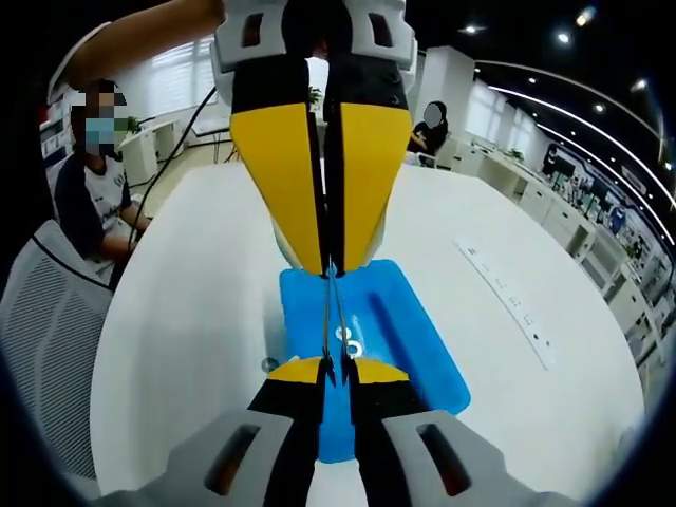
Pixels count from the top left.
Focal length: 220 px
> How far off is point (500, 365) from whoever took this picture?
I'd say 20 centimeters.
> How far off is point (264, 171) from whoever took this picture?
I'd say 5 centimeters.
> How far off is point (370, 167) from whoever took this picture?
I'd say 6 centimeters.
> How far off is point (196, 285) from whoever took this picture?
I'd say 23 centimeters.
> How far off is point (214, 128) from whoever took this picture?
I'd say 53 centimeters.
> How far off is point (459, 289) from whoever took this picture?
I'd say 29 centimeters.
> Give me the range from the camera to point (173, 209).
Somewhere near 35 centimeters.
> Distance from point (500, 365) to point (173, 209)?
approx 60 centimeters
